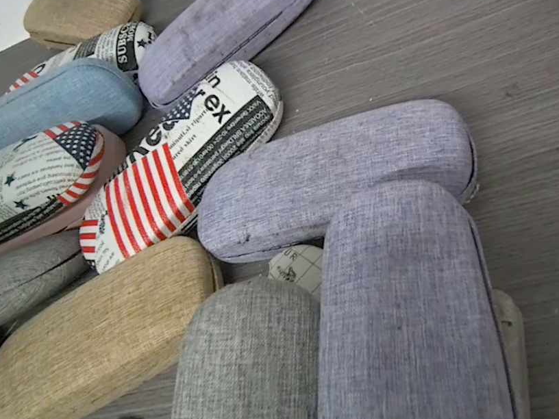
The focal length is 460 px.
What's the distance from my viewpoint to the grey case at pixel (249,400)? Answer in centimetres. Approximately 17.1 centimetres.
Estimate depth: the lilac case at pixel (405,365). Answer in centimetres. Approximately 14.8 centimetres.
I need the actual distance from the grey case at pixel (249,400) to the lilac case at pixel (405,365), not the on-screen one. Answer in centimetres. Approximately 5.7 centimetres.
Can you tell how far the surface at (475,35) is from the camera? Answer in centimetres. Approximately 26.0 centimetres.
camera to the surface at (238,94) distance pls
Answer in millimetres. Approximately 295 millimetres.
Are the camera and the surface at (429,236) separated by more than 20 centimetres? No.
